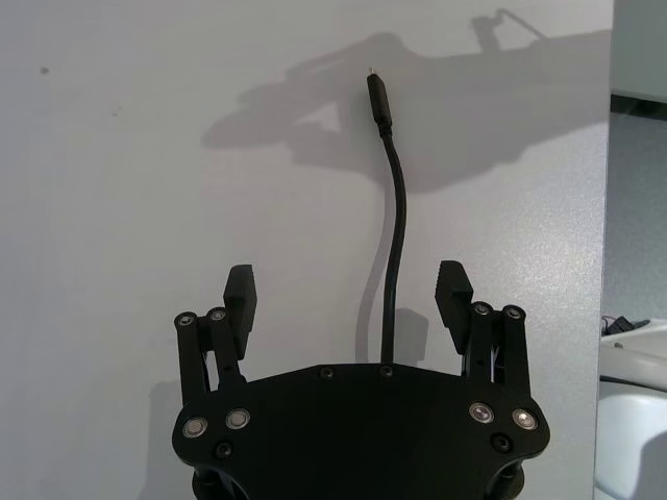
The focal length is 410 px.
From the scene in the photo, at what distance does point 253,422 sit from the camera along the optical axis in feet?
0.378

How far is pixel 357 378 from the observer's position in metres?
0.125

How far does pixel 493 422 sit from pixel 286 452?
57 millimetres

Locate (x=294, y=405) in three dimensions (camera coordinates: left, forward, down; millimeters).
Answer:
(11, 120, 45)

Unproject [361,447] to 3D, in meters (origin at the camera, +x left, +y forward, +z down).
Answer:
(-0.008, 0.109, 0.052)

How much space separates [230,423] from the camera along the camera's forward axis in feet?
0.375

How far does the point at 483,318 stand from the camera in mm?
156

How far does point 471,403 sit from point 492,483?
0.070 feet

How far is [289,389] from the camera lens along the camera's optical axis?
0.124m

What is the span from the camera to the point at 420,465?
0.104 meters

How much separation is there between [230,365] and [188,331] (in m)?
0.021

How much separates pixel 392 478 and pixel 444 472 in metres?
0.013

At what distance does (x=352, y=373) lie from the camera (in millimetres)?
126

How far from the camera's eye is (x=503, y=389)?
121mm

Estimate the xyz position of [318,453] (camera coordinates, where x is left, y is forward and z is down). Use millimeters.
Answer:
(4, 108, 53)

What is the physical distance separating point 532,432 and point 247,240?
6.89 inches

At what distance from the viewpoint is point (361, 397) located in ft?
0.395
